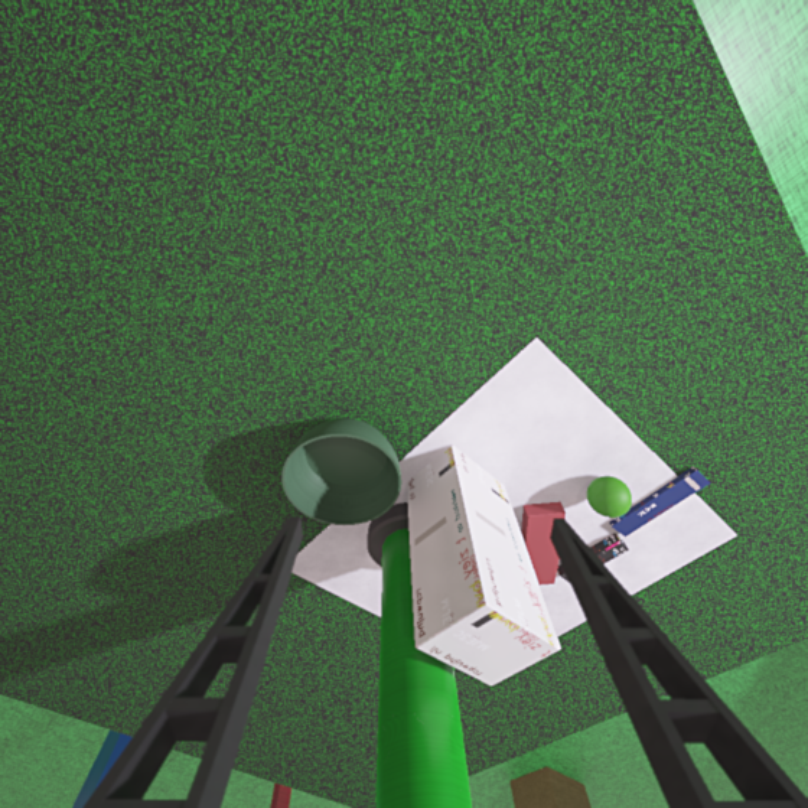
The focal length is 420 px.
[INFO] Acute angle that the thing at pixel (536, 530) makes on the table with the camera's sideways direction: 85°
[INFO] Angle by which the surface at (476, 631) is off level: 0°
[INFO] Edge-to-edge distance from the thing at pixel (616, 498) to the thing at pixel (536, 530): 2.3 centimetres
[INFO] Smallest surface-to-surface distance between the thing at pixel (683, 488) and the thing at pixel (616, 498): 3.6 centimetres
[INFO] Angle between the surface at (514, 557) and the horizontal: 90°
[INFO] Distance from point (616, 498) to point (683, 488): 9.2 centimetres
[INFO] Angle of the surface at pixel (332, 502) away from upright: 15°
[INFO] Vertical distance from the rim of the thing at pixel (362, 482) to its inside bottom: 4.0 centimetres
